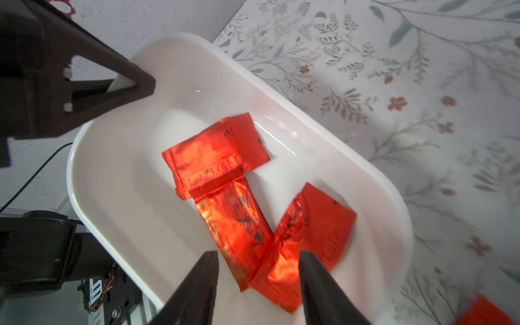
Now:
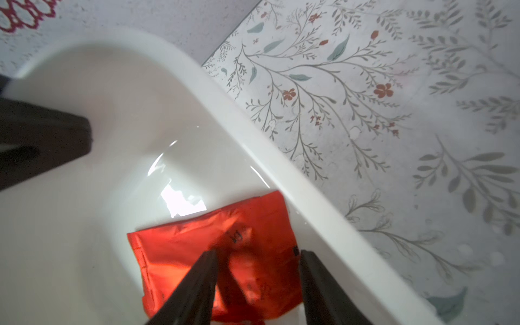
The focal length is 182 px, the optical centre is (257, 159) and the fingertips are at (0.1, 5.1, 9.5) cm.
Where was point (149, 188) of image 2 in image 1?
[174, 128]
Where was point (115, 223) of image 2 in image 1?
[152, 155]
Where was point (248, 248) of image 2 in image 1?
[233, 138]
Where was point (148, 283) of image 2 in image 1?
[178, 176]
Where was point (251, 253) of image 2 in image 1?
[235, 141]
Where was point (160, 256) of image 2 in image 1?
[183, 157]
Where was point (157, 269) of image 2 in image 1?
[182, 165]
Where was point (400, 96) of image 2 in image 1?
[312, 71]
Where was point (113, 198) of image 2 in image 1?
[151, 138]
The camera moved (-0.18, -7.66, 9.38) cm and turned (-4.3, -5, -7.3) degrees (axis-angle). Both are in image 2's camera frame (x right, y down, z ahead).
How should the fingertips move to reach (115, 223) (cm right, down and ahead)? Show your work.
Same point in image 1: (152, 155)
Lens distortion: small
Corrected for the turn = (152, 155) rotated by (4.3, 5, 7.3) degrees = (174, 130)
Parallax in y = 130 - 223 = -93 px
Pixels from centre = 130 - 159 = -29 px
Depth = (focal length * move down - pixels from centre * move ahead) / parallax = (182 * (-7.66) - (-29) * 9.38) / (-93) = (-1394.12 - (-272.02)) / (-93) = -1122.1 / (-93) = 12.1 cm
Right of the camera ~ -9.5 cm
Down from the camera ~ 4.0 cm
Offset = (right, down, depth) - fingertips = (-9.5, 4.0, 12.1) - (0.1, 5.1, 9.5) = (-9.6, -1.1, 2.6) cm
Between the fingers? no
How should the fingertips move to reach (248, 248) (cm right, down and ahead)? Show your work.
Same point in image 1: (233, 138)
Lens distortion: small, but non-square pixels can throw off triangulation
Estimated depth ~ 9.8 cm
Right of the camera ~ -0.5 cm
Down from the camera ~ 4.5 cm
Offset = (right, down, depth) - fingertips = (-0.5, 4.5, 9.8) - (0.1, 5.1, 9.5) = (-0.6, -0.6, 0.3) cm
Between the fingers? maybe
